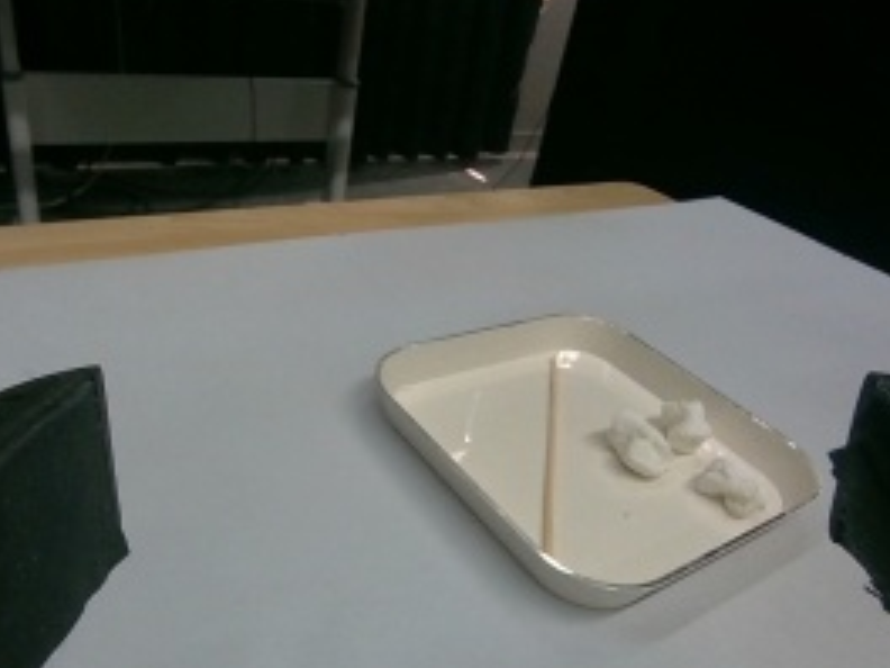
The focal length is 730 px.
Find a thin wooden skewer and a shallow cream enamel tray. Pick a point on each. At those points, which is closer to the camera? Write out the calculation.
Thin wooden skewer: pixel (551, 436), depth ≈ 32.2 cm
Shallow cream enamel tray: pixel (638, 527), depth ≈ 28.0 cm
Comparison: 28.0 < 32.2
Closer to the camera: shallow cream enamel tray
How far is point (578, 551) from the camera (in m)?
0.265
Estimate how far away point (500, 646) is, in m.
0.228
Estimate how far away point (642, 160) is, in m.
1.272
